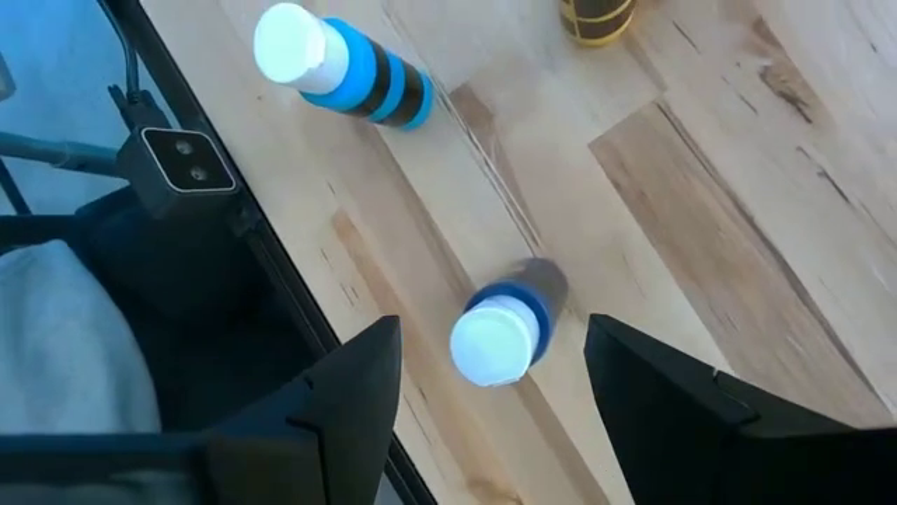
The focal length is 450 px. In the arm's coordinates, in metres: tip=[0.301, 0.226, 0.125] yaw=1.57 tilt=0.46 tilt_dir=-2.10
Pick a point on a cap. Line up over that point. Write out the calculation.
Cap: pixel (496, 328)
Going straight down, the gripper lands at: (577, 259)
Offset right in the picture ≈ -0.011 m
Offset up in the picture ≈ -0.009 m
Picture right, in the arm's axes = (cos(yaw), sin(yaw)) = (cos(1.57), sin(1.57)) = (0.001, 1.000)
Picture up, in the arm's axes = (-sin(yaw), cos(yaw)) = (-1.000, 0.001)
Move = offset right * picture right + offset up * picture up = -0.011 * (0.001, 1.000) + (-0.009) * (-1.000, 0.001) = (0.009, -0.011) m
Target = tip + move = (0.301, 0.226) + (0.009, -0.011) = (0.310, 0.215) m
Length of the move = sqrt(0.009^2 + (-0.011)^2) = 0.014 m
Lined up to begin with (within 0.02 m)? 0.014 < 0.02, so yes
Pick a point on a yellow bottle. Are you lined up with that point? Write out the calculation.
Yellow bottle: pixel (596, 21)
Going straight down, the gripper lands at: (577, 259)
Offset right in the picture ≈ 0.008 m
Offset up in the picture ≈ 0.103 m
Picture right, in the arm's axes = (cos(yaw), sin(yaw)) = (cos(1.57), sin(1.57)) = (0.001, 1.000)
Picture up, in the arm's axes = (-sin(yaw), cos(yaw)) = (-1.000, 0.001)
Move = offset right * picture right + offset up * picture up = 0.008 * (0.001, 1.000) + 0.103 * (-1.000, 0.001) = (-0.103, 0.008) m
Target = tip + move = (0.301, 0.226) + (-0.103, 0.008) = (0.198, 0.234) m
Length of the move = sqrt((-0.103)^2 + 0.008^2) = 0.103 m
Lined up (within 0.02 m)? 0.103 >= 0.02, so no
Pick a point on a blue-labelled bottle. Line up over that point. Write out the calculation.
Blue-labelled bottle: pixel (318, 56)
Going straight down, the gripper lands at: (577, 259)
Offset right in the picture ≈ -0.077 m
Offset up in the picture ≈ 0.081 m
Picture right, in the arm's axes = (cos(yaw), sin(yaw)) = (cos(1.57), sin(1.57)) = (0.001, 1.000)
Picture up, in the arm's axes = (-sin(yaw), cos(yaw)) = (-1.000, 0.001)
Move = offset right * picture right + offset up * picture up = -0.077 * (0.001, 1.000) + 0.081 * (-1.000, 0.001) = (-0.081, -0.077) m
Target = tip + move = (0.301, 0.226) + (-0.081, -0.077) = (0.220, 0.149) m
Length of the move = sqrt((-0.081)^2 + (-0.077)^2) = 0.112 m
Lined up to begin with (within 0.02 m)? 0.112 >= 0.02, so no
